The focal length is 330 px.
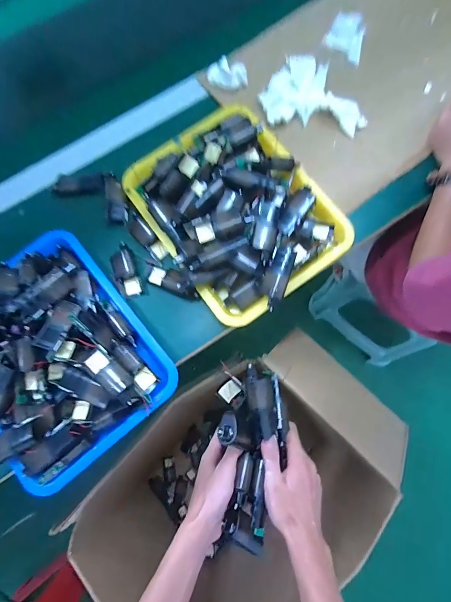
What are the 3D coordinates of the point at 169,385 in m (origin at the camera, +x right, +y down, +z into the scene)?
(-0.084, 0.125, 0.496)

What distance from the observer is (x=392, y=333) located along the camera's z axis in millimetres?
1022

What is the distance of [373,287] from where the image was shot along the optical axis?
0.731 meters

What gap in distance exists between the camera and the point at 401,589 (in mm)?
1255

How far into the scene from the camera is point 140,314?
544 millimetres

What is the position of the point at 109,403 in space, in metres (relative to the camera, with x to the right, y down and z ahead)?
(-0.164, 0.145, 0.475)

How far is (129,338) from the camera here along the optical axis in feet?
1.659

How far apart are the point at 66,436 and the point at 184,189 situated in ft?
1.339

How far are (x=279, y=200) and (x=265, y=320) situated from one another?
93.1 cm

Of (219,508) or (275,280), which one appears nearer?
(219,508)

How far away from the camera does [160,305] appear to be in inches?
22.33

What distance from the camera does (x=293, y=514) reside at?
0.393 m

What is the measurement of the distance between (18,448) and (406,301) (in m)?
0.635

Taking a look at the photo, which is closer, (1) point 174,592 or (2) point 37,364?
(1) point 174,592

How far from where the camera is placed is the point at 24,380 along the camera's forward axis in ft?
1.559

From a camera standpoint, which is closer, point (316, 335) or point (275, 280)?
point (275, 280)

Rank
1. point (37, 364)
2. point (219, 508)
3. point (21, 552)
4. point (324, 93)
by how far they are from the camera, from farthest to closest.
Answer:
point (21, 552) → point (324, 93) → point (37, 364) → point (219, 508)

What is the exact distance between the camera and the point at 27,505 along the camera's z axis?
104.4 centimetres

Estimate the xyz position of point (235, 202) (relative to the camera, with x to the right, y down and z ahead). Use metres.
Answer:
(0.017, -0.159, 0.539)

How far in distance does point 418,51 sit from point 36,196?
0.778m

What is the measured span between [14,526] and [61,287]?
0.951m

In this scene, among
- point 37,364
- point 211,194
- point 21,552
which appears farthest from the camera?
point 21,552

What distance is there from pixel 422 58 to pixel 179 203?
22.37 inches
